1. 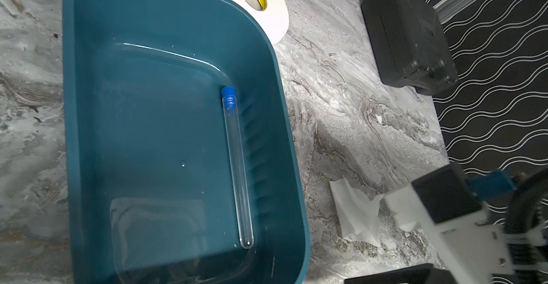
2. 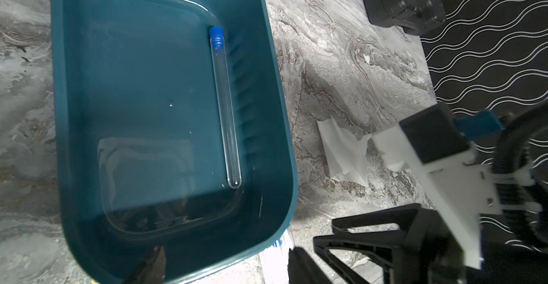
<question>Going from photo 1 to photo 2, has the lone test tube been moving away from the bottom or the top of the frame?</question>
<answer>the bottom</answer>
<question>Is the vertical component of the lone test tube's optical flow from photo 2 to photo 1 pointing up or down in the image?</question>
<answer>down</answer>
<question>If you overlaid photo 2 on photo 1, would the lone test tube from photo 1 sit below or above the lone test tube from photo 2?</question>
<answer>below</answer>
